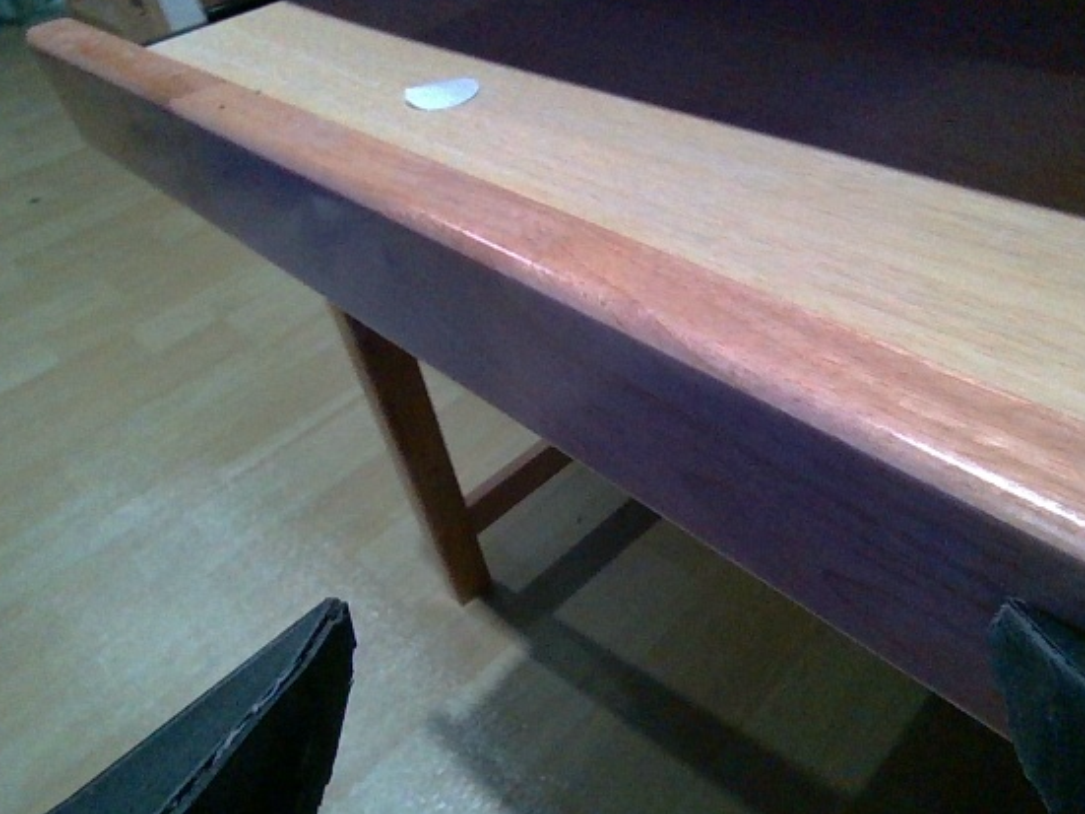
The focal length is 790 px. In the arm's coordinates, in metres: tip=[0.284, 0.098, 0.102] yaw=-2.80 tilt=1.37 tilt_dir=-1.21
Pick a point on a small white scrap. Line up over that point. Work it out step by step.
Small white scrap: pixel (442, 91)
Where the gripper would land: (661, 668)
Error right in the picture ≈ -0.064 m
Error up in the picture ≈ 0.217 m
Picture right, in the arm's axes = (cos(yaw), sin(yaw)) = (cos(-2.80), sin(-2.80)) = (-0.942, -0.335)
Picture up, in the arm's axes = (-sin(yaw), cos(yaw)) = (0.335, -0.942)
Move = error right * picture right + error up * picture up = -0.064 * (-0.942, -0.335) + 0.217 * (0.335, -0.942) = (0.133, -0.183) m
Goal = tip + move = (0.284, 0.098) + (0.133, -0.183) = (0.417, -0.085) m
Distance to move = sqrt(0.133^2 + (-0.183)^2) = 0.226 m
Lined up already (within 0.02 m)? 0.226 >= 0.02, so no
